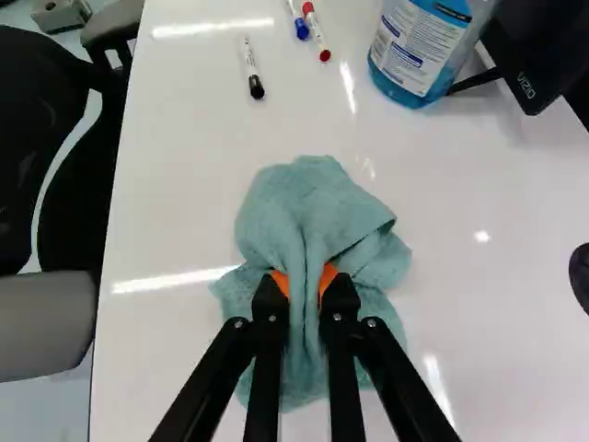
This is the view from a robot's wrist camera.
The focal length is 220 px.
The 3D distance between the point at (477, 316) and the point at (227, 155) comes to 309 mm.
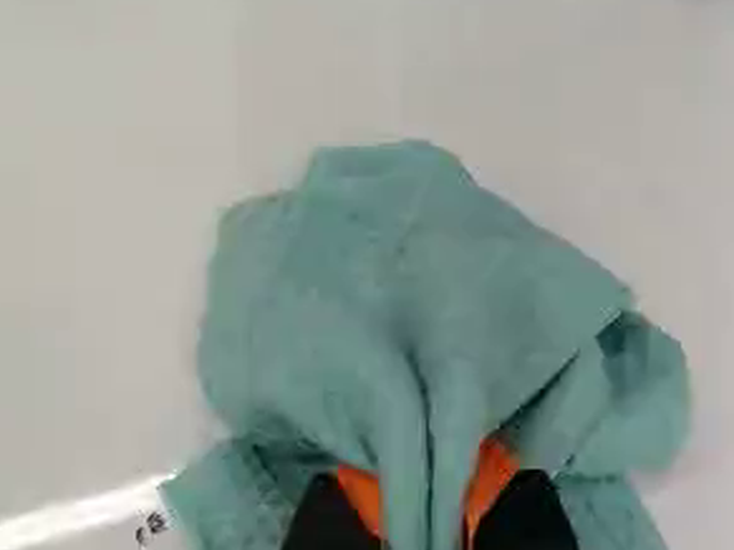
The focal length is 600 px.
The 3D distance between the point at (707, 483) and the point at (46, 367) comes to 248 mm.
